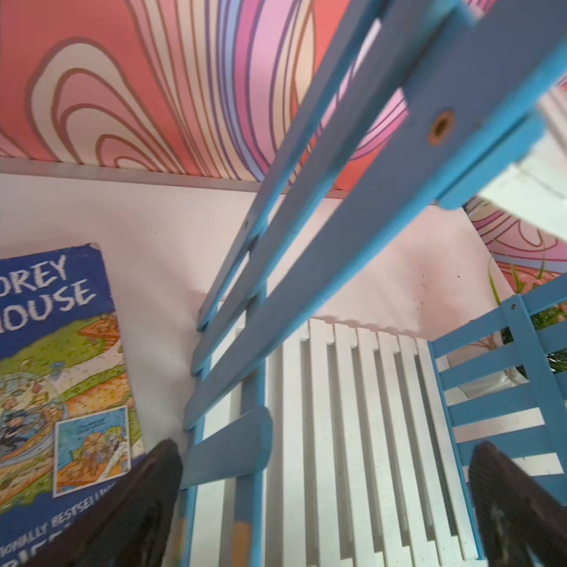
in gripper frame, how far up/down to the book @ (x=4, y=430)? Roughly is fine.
Down 7 cm.
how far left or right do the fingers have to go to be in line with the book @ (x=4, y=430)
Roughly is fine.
Left 18 cm.
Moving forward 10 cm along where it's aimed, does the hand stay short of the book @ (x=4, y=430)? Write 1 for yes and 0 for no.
0
